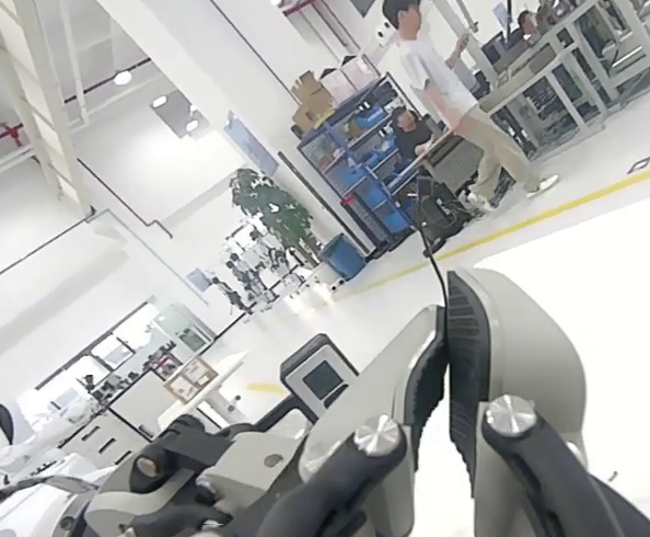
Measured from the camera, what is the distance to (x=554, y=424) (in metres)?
0.089

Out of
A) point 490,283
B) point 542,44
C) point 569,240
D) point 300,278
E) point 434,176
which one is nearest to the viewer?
point 490,283

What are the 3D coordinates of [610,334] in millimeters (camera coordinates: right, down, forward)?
(248, 57, 375)

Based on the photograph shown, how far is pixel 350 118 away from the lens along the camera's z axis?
478.2 cm

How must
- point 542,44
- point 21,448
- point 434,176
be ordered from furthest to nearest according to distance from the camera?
point 434,176 → point 542,44 → point 21,448

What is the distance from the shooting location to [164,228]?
22.774 ft

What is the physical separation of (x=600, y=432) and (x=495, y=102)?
4.190 metres

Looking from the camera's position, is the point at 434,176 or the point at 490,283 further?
the point at 434,176

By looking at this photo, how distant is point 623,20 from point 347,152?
102.75 inches

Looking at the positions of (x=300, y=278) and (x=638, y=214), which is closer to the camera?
(x=638, y=214)

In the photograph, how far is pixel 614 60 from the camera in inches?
140.02

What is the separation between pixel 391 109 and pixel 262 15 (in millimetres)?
1488

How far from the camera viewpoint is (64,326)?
273.88 inches

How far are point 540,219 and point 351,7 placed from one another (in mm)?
4843

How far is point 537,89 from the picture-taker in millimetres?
3915

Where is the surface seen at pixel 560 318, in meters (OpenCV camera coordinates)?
(0.245, 0.052, 0.461)

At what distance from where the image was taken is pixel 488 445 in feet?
0.258

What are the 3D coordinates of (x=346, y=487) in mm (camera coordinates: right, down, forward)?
(4, 35, 76)

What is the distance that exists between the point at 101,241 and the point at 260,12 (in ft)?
12.412

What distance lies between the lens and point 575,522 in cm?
6.1

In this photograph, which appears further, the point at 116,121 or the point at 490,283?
the point at 116,121

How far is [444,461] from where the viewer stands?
424 millimetres
